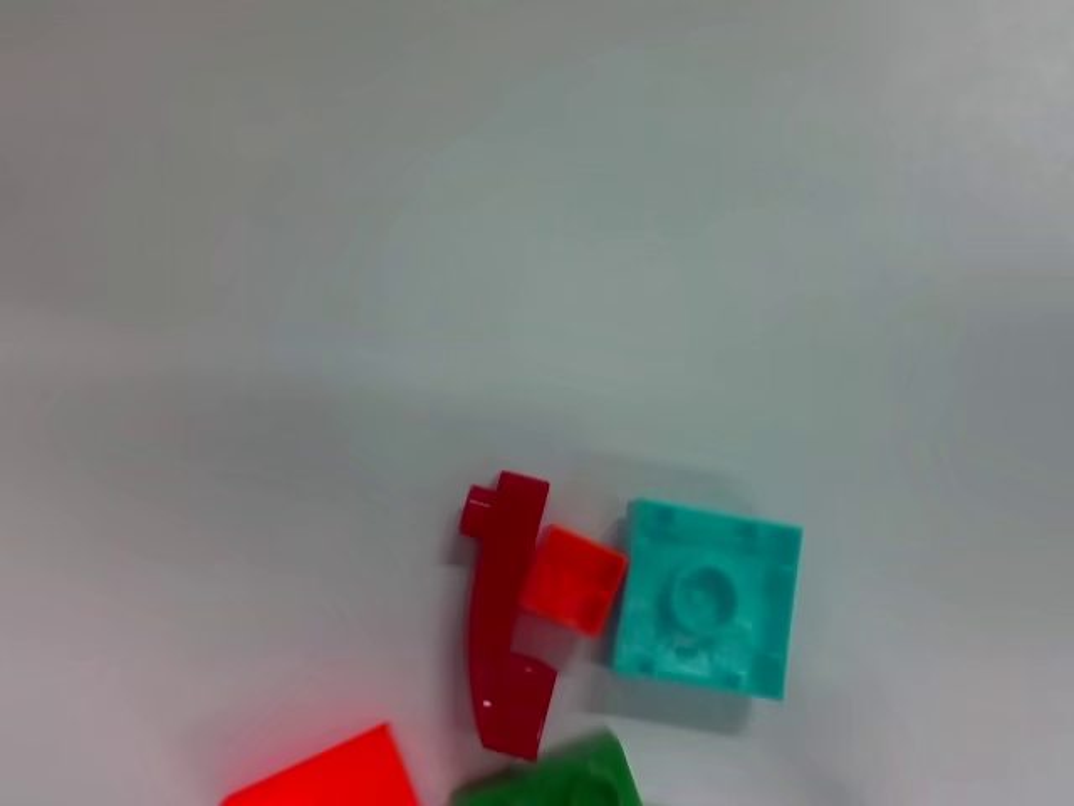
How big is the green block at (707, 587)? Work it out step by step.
True size ≈ 3.1 cm
Opposite edges: (696, 683), (716, 513)
Apparent size = √((716 − 696)² + (683 − 513)²) = 171 px
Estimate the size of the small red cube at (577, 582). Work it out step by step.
True size ≈ 1.6 cm
Opposite edges: (532, 564), (614, 597)
Apparent size = √((614 − 532)² + (597 − 564)²) = 88 px
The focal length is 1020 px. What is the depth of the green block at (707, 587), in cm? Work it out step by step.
Distance from the camera = focal length × true size / apparent size = 1020 × 3.1 / 171 = 18.5 cm
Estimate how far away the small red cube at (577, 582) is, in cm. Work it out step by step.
Distance from the camera = focal length × true size / apparent size = 1020 × 1.6 / 88 = 18.5 cm
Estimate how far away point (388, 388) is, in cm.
19.7
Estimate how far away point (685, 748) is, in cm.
19.5
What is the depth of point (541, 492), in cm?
18.4
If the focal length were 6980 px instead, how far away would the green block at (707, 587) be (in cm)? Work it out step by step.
Distance from the camera = focal length × true size / apparent size = 6980 × 3.1 / 171 = 126.5 cm
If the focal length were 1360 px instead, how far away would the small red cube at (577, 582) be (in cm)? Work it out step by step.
Distance from the camera = focal length × true size / apparent size = 1360 × 1.6 / 88 = 24.7 cm
